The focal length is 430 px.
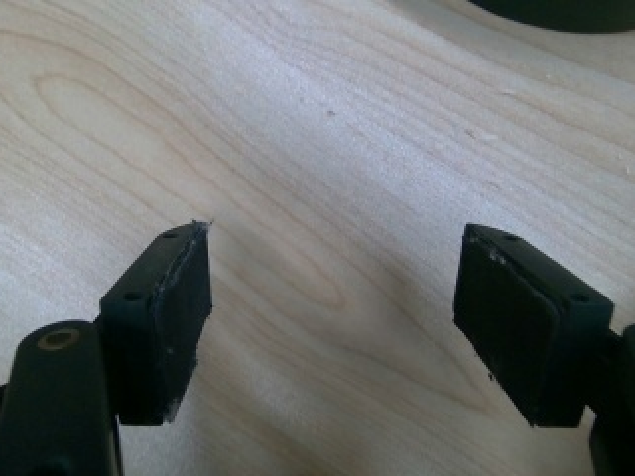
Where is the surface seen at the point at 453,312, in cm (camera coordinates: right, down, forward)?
(3.7, 2.0, 12.0)

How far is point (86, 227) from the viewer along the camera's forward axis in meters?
0.112

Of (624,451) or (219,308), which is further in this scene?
(219,308)

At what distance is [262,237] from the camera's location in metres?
0.116

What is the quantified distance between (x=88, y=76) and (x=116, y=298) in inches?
3.18

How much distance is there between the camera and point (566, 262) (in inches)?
4.90

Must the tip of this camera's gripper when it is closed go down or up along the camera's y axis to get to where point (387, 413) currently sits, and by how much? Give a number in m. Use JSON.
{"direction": "down", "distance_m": 0.040}

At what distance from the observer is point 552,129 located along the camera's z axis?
12.8 centimetres

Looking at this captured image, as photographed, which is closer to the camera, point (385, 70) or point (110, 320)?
point (110, 320)

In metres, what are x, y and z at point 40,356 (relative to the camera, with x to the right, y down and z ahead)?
(-0.039, 0.017, 0.059)

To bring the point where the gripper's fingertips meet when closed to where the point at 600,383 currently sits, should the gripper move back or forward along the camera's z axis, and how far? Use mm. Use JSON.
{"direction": "back", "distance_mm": 44}

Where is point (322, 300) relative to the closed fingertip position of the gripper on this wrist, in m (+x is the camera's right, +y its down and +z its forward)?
(-0.003, 0.010, 0.004)

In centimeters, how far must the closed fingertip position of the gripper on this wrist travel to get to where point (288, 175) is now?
2.7

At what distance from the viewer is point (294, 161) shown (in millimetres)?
119

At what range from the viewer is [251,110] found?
119 millimetres

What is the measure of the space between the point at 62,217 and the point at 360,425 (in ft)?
0.316

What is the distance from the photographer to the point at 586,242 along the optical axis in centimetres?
12.6

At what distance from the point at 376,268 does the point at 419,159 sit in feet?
0.109

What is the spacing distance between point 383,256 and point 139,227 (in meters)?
0.066

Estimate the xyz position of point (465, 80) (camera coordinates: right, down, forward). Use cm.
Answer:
(4.3, -4.6, 12.6)

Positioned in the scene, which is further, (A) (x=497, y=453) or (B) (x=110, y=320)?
(A) (x=497, y=453)

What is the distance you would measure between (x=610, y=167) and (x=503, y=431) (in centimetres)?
8.1

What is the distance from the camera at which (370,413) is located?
0.115m

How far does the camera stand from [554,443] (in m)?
0.119

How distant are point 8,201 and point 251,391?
3.22 inches
